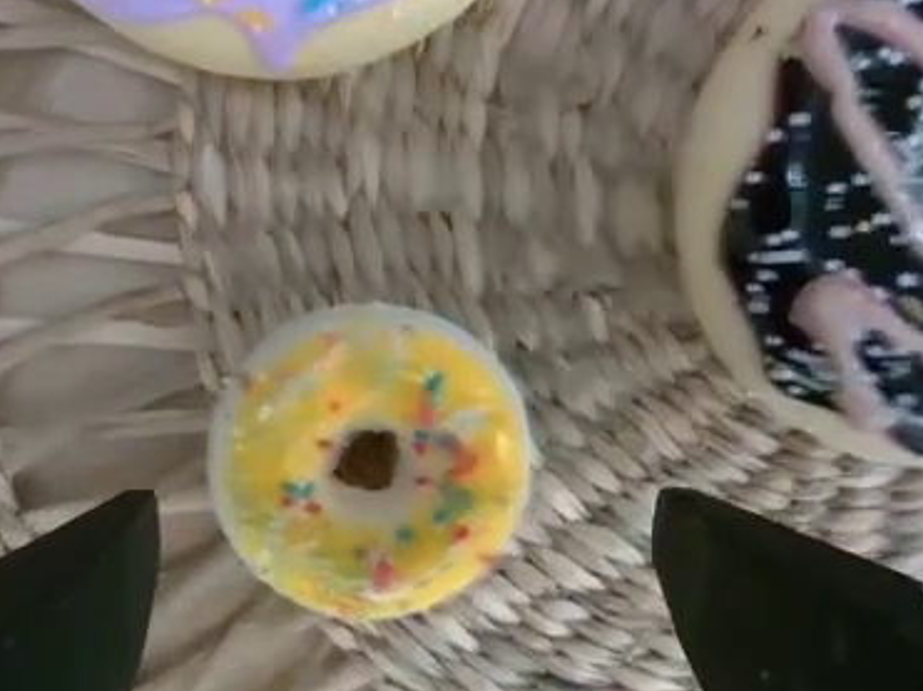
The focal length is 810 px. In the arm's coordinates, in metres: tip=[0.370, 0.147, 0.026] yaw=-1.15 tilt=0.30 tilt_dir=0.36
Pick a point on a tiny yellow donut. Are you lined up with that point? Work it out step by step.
Tiny yellow donut: pixel (371, 461)
Spot straight below the gripper: (420, 519)
Gap right in the picture: about -0.007 m
Gap up in the picture: about 0.008 m
Picture right, in the arm's axes = (cos(yaw), sin(yaw)) = (cos(-1.15), sin(-1.15)) = (0.408, -0.913)
Picture up, in the arm's axes = (-sin(yaw), cos(yaw)) = (0.913, 0.408)
Move = gap right * picture right + gap up * picture up = -0.007 * (0.408, -0.913) + 0.008 * (0.913, 0.408) = (0.004, 0.010) m
New position = tip + move = (0.370, 0.147) + (0.004, 0.010) = (0.374, 0.157) m
Distance to move = sqrt(0.004^2 + 0.010^2) = 0.011 m
Lined up (within 0.02 m)? 0.011 < 0.02, so yes
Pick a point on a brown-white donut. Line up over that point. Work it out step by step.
Brown-white donut: pixel (916, 202)
Spot straight below the gripper: (420, 519)
Gap right in the picture: about 0.065 m
Gap up in the picture: about 0.044 m
Picture right, in the arm's axes = (cos(yaw), sin(yaw)) = (cos(-1.15), sin(-1.15)) = (0.408, -0.913)
Picture up, in the arm's axes = (-sin(yaw), cos(yaw)) = (0.913, 0.408)
Move = gap right * picture right + gap up * picture up = 0.065 * (0.408, -0.913) + 0.044 * (0.913, 0.408) = (0.067, -0.041) m
New position = tip + move = (0.370, 0.147) + (0.067, -0.041) = (0.437, 0.106) m
Distance to move = sqrt(0.067^2 + (-0.041)^2) = 0.079 m
Lined up to begin with (within 0.02 m)? 0.079 >= 0.02, so no
